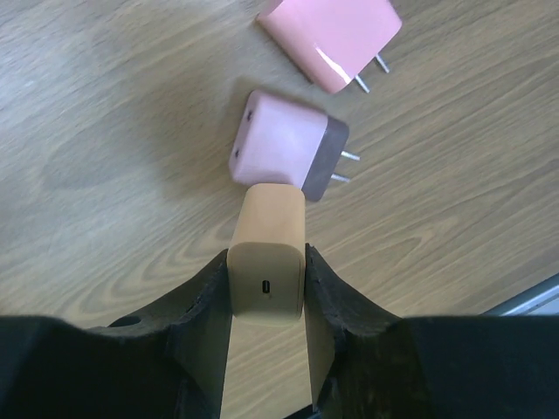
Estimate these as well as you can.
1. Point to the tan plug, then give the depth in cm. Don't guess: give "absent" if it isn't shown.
(266, 271), 12.0 cm
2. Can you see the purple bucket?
Nope.
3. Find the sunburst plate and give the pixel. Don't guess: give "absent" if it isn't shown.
absent
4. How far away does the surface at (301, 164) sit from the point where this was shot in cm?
16.1 cm.
